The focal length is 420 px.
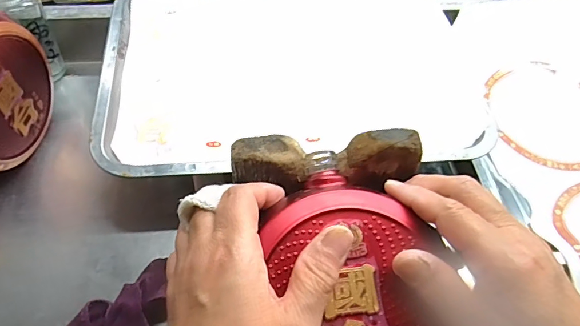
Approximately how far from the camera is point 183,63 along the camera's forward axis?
422 millimetres

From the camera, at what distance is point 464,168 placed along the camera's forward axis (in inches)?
16.58

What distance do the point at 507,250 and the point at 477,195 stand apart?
0.04 metres

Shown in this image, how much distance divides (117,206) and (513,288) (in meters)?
0.32

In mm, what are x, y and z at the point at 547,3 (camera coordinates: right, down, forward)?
(313, -194, 538)

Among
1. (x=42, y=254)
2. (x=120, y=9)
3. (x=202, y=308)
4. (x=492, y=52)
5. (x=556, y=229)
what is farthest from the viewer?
(x=492, y=52)

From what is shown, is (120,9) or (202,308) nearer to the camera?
(202,308)

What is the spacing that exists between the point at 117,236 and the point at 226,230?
0.639 feet

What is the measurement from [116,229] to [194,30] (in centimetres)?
22.6

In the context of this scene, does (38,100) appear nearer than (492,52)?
Yes

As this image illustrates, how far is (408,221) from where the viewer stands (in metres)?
0.25

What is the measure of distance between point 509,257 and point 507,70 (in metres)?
0.34

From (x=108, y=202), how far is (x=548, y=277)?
1.129 ft

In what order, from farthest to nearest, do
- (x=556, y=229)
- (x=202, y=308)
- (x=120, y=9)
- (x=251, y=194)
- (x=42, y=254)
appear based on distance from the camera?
(x=120, y=9) → (x=556, y=229) → (x=42, y=254) → (x=251, y=194) → (x=202, y=308)

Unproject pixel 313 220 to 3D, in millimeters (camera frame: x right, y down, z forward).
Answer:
(13, 33, 238)

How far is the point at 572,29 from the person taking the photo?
521mm

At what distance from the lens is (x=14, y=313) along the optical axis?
1.067 ft

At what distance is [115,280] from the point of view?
344mm

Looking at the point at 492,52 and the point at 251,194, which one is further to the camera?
the point at 492,52

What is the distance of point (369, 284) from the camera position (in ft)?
0.77

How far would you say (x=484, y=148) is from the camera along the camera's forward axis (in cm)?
35.9

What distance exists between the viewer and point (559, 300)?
0.21 meters

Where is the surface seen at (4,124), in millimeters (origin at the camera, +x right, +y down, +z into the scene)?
(-254, -35, 354)
